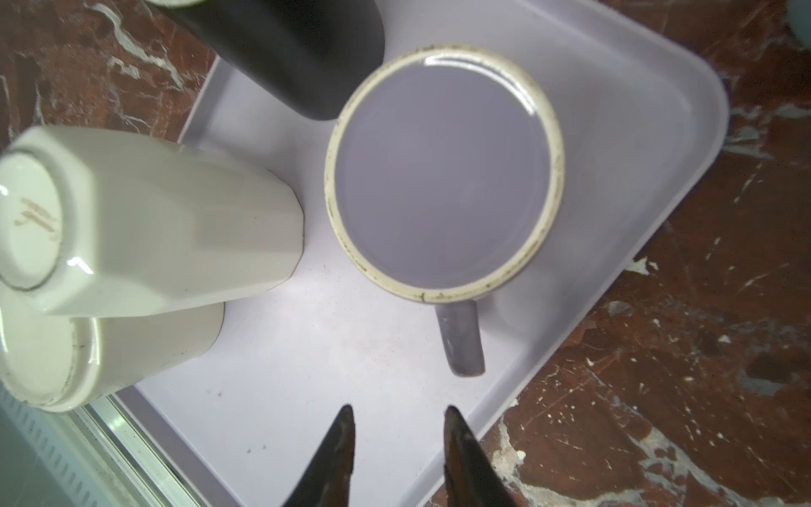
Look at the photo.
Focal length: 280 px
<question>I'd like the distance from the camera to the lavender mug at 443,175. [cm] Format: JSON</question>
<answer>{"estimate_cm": 8.8}</answer>
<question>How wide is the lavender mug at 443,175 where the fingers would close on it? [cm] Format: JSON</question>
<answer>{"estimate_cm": 7.3}</answer>
